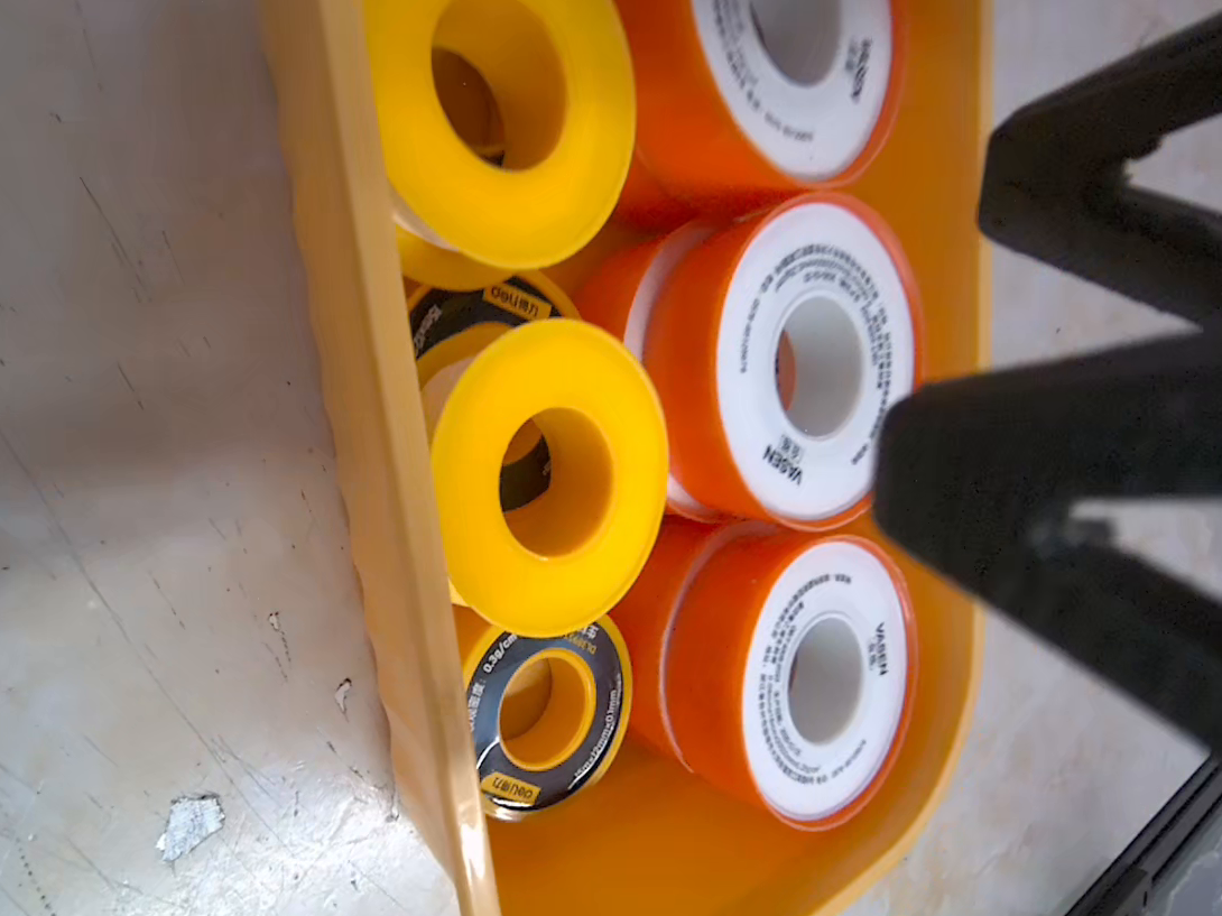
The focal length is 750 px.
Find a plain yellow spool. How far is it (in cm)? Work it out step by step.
Pixel: (542, 563)
Opposite edges: (531, 323), (573, 629)
Size in the image = sqrt((573 - 531)^2 + (629 - 323)^2) = 309 px
Physical size ≈ 5.5 cm
Distance = focal length * physical size / size in the image = 750 * 5.5 / 309 = 13.3 cm
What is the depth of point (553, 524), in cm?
15.7
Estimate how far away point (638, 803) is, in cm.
20.3
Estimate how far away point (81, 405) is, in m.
0.14
